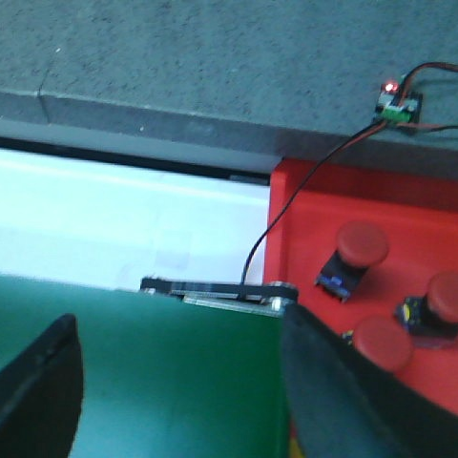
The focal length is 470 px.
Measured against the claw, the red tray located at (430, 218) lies right.
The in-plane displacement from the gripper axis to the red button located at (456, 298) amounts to 18 centimetres to the right and 9 centimetres down.
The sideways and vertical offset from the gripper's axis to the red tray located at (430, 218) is 23 centimetres to the right and 9 centimetres down.
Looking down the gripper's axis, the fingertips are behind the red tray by 32 centimetres.
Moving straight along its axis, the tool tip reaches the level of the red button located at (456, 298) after 18 centimetres.
